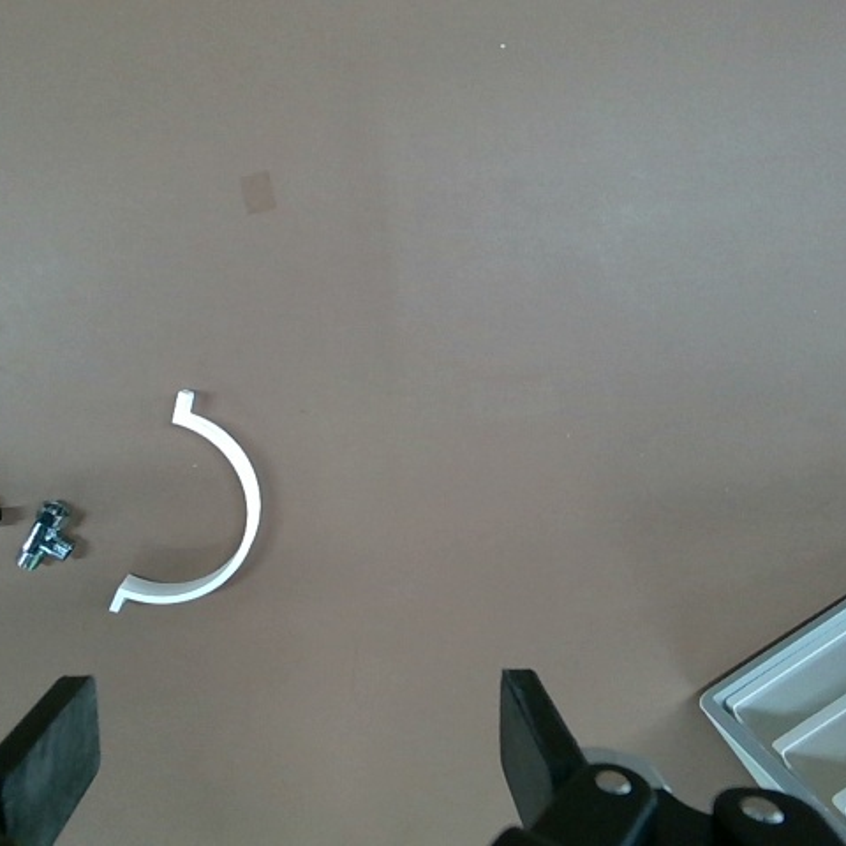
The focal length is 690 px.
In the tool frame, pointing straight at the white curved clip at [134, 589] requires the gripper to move down.
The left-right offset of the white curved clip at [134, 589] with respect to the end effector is 16.7cm to the left.
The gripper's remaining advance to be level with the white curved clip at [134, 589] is 39.9cm.
